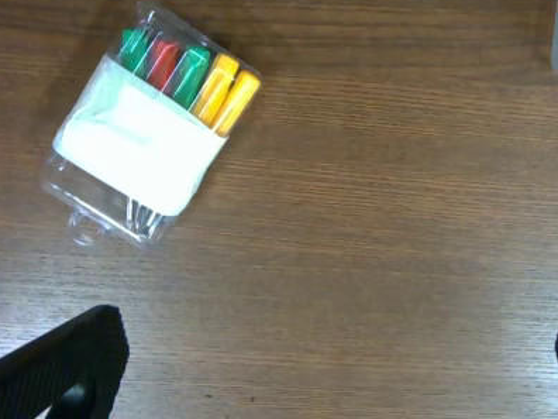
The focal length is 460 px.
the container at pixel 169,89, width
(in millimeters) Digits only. 67
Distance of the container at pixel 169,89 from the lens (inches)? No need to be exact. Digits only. 9
